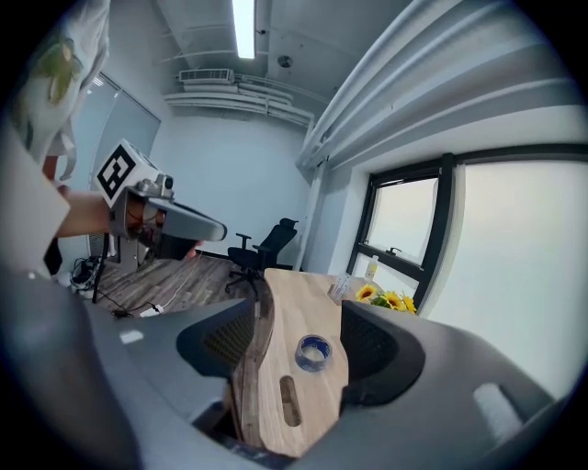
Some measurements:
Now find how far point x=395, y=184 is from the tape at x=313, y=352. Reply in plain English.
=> That's roughly 147 cm.
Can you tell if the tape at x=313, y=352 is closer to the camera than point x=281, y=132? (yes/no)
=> Yes.
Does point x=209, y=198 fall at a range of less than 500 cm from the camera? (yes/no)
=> Yes.
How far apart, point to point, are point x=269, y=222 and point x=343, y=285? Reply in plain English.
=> The distance is about 206 cm.
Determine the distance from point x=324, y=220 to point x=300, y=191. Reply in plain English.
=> 85 cm or so.
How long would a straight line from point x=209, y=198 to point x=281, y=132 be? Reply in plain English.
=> I'd say 179 cm.
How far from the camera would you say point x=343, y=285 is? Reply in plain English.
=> I'd say 61 cm.
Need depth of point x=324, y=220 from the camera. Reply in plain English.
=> The depth is 199 cm.
